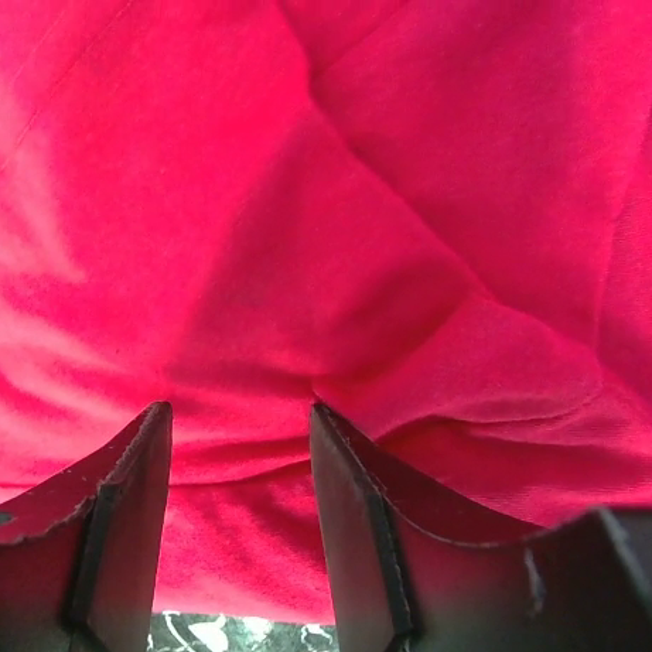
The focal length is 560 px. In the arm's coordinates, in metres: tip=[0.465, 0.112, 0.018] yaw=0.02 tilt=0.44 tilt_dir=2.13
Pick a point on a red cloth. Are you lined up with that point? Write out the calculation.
Red cloth: at (75, 212)
Spot straight below the gripper: (239, 417)
Error right in the image: about -0.042 m
Error up in the image: about 0.053 m
Image right, in the arm's axes = (cos(yaw), sin(yaw)) = (cos(0.02), sin(0.02)) = (1.000, 0.020)
Image up, in the arm's axes = (-sin(yaw), cos(yaw)) = (-0.020, 1.000)
Move = error right * image right + error up * image up = -0.042 * (1.000, 0.020) + 0.053 * (-0.020, 1.000) = (-0.043, 0.052) m
Goal = tip + move = (0.465, 0.112) + (-0.043, 0.052) = (0.422, 0.164) m
Distance to move = sqrt((-0.043)^2 + 0.052^2) = 0.067 m
Lined up (within 0.02 m)? 0.067 >= 0.02, so no
